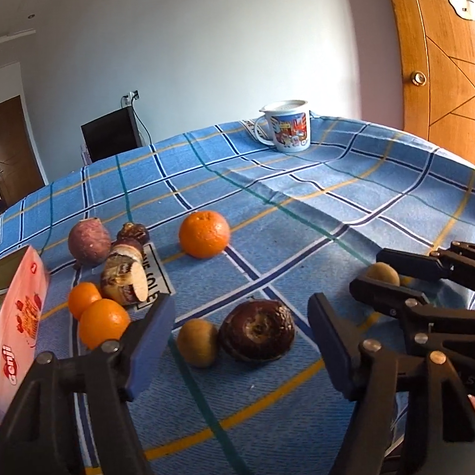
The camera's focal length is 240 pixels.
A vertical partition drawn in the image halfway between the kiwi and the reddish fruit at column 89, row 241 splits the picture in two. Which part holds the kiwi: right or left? Right.
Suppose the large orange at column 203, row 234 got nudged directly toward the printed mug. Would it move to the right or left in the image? Right.
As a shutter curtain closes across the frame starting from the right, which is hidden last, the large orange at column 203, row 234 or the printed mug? The large orange.
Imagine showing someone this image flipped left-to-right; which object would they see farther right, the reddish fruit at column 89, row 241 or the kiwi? The reddish fruit.
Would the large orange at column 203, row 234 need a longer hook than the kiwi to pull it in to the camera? Yes.
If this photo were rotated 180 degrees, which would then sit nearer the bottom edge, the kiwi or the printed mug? The printed mug.
